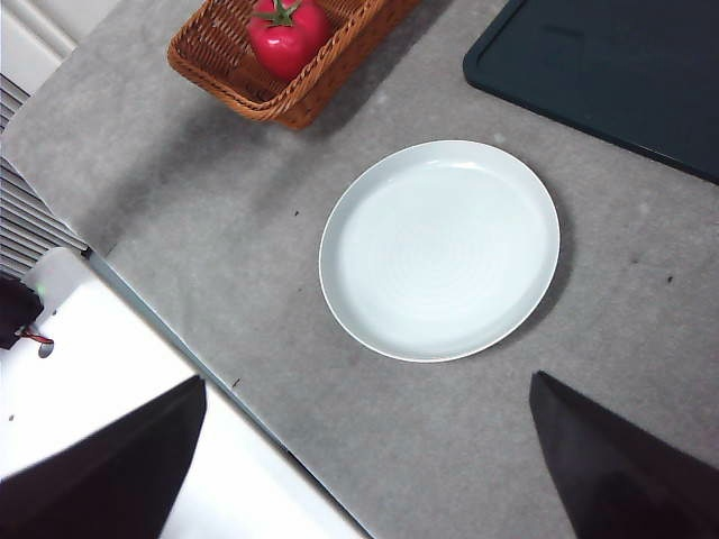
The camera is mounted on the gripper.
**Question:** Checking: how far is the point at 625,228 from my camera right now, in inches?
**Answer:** approximately 14.2 inches

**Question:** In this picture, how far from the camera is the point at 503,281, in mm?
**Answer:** approximately 370 millimetres

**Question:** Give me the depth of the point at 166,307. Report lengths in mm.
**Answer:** approximately 475 millimetres

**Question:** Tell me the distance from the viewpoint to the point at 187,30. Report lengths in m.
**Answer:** approximately 0.535 metres

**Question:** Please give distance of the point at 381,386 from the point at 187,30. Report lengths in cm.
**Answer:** approximately 42.4 centimetres

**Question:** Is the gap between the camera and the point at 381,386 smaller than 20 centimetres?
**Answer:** nope

